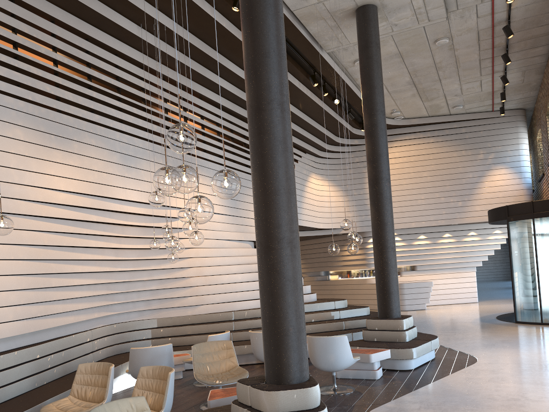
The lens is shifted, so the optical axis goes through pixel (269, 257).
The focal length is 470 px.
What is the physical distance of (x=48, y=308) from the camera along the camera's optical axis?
6208 mm

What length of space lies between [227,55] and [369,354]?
20.1 ft

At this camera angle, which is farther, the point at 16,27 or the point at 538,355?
the point at 538,355

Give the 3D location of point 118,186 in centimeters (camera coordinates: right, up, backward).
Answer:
(-228, 107, -716)

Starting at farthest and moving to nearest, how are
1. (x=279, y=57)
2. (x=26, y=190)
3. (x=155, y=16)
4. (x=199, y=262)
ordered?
(x=199, y=262)
(x=155, y=16)
(x=26, y=190)
(x=279, y=57)

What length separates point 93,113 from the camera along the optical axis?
268 inches

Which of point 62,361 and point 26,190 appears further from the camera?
point 62,361

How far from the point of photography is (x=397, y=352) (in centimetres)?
704

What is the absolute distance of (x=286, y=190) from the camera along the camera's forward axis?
392 cm

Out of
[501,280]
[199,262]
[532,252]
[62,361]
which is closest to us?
[62,361]

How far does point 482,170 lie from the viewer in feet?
49.2

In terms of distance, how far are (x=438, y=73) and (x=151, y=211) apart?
26.4ft

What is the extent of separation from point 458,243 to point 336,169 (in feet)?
16.0

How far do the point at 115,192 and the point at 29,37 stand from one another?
2.26 metres

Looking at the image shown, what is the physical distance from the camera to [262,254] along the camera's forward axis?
3.94 m

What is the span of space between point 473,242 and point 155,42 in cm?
1261

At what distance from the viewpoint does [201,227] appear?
30.0 feet

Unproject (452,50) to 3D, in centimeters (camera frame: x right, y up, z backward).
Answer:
(401, 450, -1032)

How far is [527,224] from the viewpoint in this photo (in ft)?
35.2

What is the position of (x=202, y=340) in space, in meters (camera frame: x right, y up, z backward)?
(-1.21, -1.52, -8.64)

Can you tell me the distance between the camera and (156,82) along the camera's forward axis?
831 centimetres

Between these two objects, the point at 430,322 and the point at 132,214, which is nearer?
the point at 132,214

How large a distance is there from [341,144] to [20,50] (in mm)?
9845
